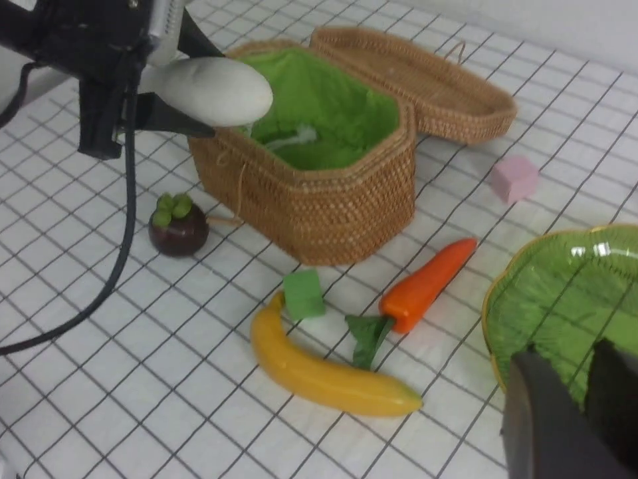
Query: In the picture, does the path from the plate located at (609, 281) to the basket located at (432, 87) go down or up?
A) down B) up
Result: B
Query: Would a person carrying the basket located at (432, 87) over to the white vegetable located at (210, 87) have to move it toward the right or the left side of the photo?
A) right B) left
Result: B
Query: For the white vegetable to end up at the plate located at (609, 281), does it shift right or left?
A) right B) left
Result: A
Query: The carrot is the goal: which vertical direction on screen gets the white vegetable there?
A) down B) up
Result: A
Query: Pick farther or closer: relative to the camera, which way must the basket located at (432, 87) move to reach the white vegetable?
A) closer B) farther
Result: A
Query: Hey, can you tell me if the white vegetable is narrower than 2 cm?
A) Yes B) No
Result: B
Query: As the image shows it, is the plate located at (609, 281) left or right of the carrot?
A) left B) right
Result: B
